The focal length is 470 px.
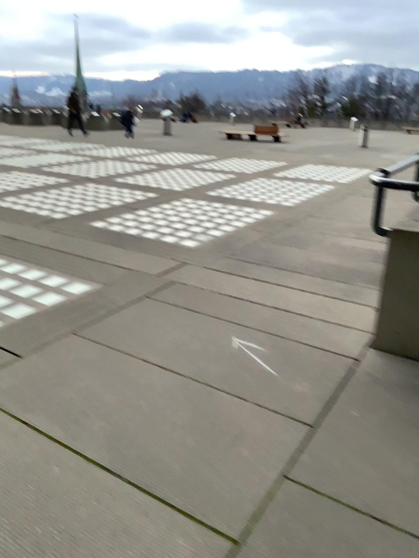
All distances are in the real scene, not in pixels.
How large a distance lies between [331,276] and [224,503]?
2655mm

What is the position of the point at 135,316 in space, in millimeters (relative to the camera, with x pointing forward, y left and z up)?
(3295, 519, -306)

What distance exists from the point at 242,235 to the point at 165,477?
11.1 feet

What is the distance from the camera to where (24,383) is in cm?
248

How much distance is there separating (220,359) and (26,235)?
275 centimetres

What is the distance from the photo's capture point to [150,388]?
2.47m

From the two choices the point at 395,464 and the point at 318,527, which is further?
the point at 395,464

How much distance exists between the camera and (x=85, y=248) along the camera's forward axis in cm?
439

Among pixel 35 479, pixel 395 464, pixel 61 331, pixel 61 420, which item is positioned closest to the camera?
pixel 35 479

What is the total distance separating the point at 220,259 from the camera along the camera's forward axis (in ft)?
14.3

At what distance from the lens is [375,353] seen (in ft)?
9.64

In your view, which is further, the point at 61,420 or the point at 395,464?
the point at 61,420

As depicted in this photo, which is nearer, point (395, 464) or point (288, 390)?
point (395, 464)

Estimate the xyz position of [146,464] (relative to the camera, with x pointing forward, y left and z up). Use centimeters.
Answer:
(195, 26, -80)

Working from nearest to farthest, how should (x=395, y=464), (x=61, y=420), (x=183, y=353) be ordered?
(x=395, y=464) < (x=61, y=420) < (x=183, y=353)

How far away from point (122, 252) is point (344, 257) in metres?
2.12

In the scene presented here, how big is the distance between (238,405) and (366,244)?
305 cm

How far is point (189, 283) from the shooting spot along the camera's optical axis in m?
3.84

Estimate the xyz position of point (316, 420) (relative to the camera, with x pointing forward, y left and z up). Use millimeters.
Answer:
(2223, -514, -706)

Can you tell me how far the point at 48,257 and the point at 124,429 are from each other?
2442 mm

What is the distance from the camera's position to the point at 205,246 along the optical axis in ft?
15.2

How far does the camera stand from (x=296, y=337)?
3062 mm

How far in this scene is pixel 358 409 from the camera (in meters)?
2.34
